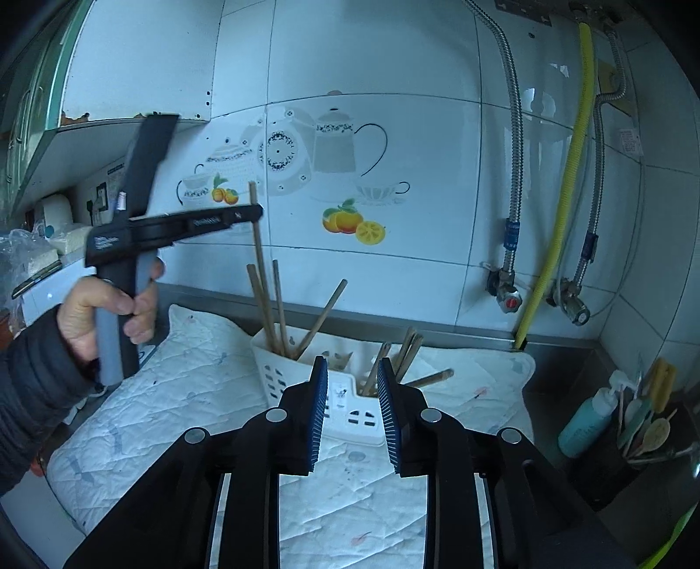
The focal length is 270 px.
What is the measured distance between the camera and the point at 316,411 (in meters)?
0.086

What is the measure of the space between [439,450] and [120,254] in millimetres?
203

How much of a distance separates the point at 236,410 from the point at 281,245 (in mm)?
290

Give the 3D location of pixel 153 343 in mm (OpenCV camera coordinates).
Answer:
(-493, 116, 543)

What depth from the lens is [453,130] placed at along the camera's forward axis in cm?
30.1

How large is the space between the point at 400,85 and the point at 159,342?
0.732 metres

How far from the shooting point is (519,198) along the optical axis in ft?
0.930

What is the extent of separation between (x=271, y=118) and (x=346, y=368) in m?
0.397

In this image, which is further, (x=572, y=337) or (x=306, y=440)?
(x=572, y=337)

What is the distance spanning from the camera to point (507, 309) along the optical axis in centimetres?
32.0

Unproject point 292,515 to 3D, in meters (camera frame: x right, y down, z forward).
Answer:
(-0.068, 0.264, 0.243)

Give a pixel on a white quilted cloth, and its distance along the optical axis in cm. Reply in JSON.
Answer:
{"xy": [184, 394], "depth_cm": 40.2}

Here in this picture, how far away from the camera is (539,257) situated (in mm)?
341

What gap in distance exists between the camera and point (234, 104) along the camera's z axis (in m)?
0.346

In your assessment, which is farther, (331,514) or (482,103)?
(482,103)

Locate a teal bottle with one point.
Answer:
(586,423)

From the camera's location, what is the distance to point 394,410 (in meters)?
0.086

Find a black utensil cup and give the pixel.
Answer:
(613,464)

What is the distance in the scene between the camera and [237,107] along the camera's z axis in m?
0.348

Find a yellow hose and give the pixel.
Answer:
(567, 177)

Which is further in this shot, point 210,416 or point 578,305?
point 210,416
